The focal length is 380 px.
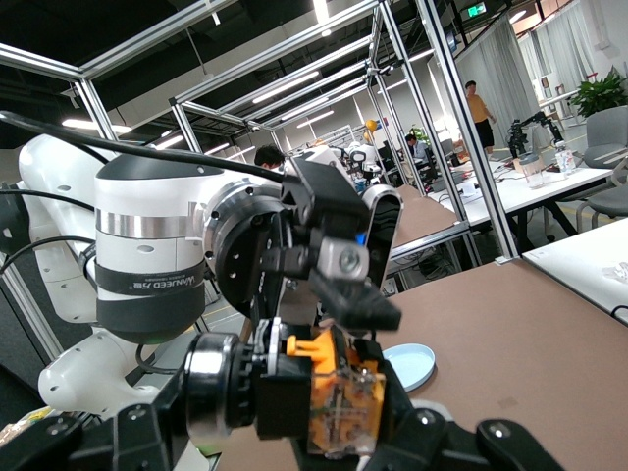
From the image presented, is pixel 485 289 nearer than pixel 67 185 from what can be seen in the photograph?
No

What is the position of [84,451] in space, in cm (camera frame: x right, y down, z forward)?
(-6.4, 5.9, 10.3)

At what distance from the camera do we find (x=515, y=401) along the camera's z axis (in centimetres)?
69.1

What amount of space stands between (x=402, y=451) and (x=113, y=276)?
0.27 metres

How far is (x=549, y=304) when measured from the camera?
0.94 meters

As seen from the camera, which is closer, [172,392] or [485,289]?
[172,392]

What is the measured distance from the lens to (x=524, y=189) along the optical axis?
2135mm

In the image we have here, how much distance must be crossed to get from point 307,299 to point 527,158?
2.40m

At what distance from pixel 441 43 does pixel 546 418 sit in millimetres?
1070

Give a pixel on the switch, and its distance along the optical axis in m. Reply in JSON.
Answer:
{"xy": [342, 402], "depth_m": 0.119}

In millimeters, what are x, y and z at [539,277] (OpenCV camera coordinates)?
(643, 116, 1089)

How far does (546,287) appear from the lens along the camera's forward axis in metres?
1.02

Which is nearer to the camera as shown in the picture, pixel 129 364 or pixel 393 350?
pixel 129 364

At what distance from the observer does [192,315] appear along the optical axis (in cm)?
31.6

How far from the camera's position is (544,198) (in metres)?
1.89

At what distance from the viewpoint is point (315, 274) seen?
15.0cm

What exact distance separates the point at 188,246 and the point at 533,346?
2.624 feet

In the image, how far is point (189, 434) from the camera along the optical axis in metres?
0.12
